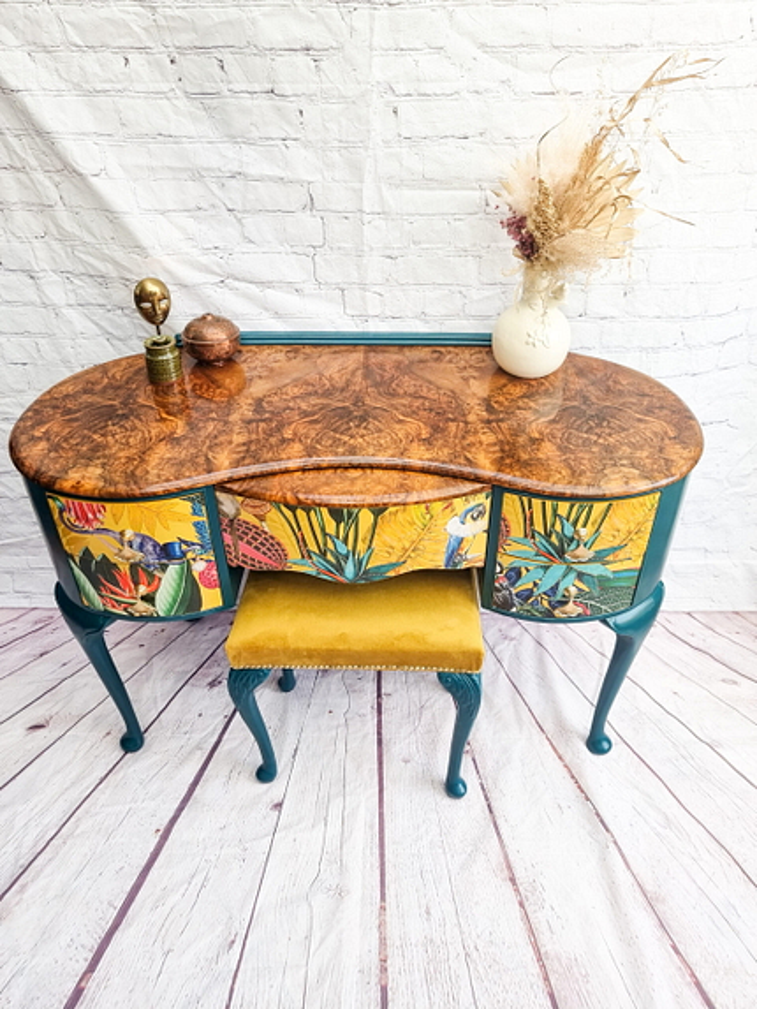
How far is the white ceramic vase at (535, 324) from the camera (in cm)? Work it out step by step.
Edges: (530, 268), (530, 379)
Physical size ≈ 24.1 cm
Size in pixels = 379 − 268 = 111 px
Focal length ≈ 620 px
Depth = focal length × physical size / size in pixels = 620 × 24.1 / 111 = 134.6 cm
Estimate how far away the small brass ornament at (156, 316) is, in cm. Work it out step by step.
Edges: (148, 278), (168, 384)
Physical size ≈ 23.4 cm
Size in pixels = √((168 − 148)² + (384 − 278)²) = 108 px
Depth = focal length × physical size / size in pixels = 620 × 23.4 / 108 = 134.3 cm
